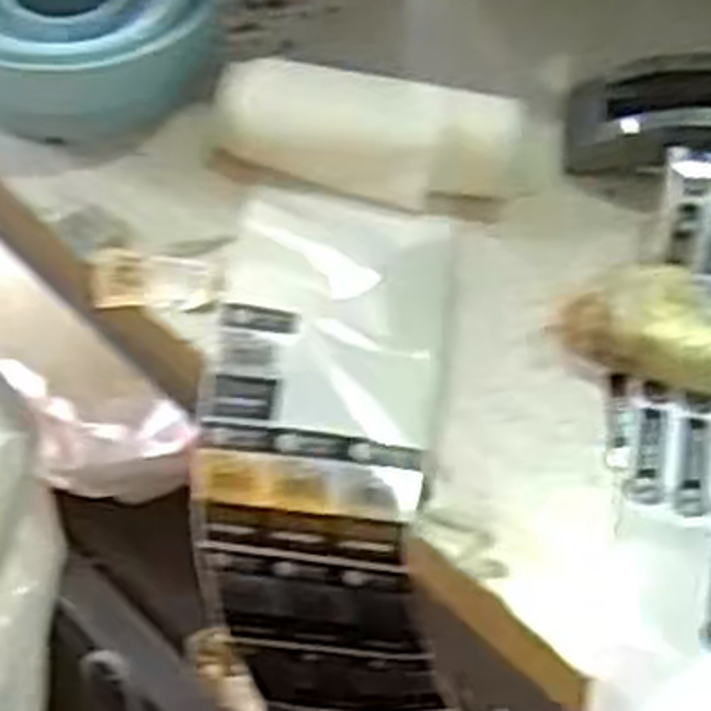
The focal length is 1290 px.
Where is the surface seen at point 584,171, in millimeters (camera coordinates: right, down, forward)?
(116, -93, 673)

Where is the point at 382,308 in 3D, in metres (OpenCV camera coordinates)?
(0.012, -0.021, 0.595)

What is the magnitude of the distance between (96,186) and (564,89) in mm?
257

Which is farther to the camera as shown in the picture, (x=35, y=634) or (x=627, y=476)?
(x=35, y=634)

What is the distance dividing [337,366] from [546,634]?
0.15 metres

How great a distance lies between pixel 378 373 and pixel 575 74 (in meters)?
0.24

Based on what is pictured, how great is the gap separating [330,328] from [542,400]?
0.10 metres

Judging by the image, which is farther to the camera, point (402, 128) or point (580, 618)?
point (402, 128)

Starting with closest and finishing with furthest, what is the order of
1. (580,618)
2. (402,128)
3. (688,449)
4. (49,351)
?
(580,618) → (688,449) → (402,128) → (49,351)

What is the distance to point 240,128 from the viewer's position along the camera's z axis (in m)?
0.64

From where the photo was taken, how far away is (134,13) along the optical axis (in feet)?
2.20

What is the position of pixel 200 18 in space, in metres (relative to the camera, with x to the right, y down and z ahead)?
(-0.081, -0.174, 0.678)

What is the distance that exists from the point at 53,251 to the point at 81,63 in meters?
0.10

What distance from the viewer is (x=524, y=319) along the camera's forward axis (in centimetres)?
59.9

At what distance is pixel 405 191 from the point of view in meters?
0.63

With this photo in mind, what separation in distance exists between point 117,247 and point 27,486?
0.442 ft

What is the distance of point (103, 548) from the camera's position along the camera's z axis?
1041 millimetres

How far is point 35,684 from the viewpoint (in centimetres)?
66.1

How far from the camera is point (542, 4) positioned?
2.471 ft

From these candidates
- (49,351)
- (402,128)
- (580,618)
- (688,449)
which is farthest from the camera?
(49,351)

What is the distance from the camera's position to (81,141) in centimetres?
66.2

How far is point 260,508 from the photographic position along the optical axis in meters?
0.55
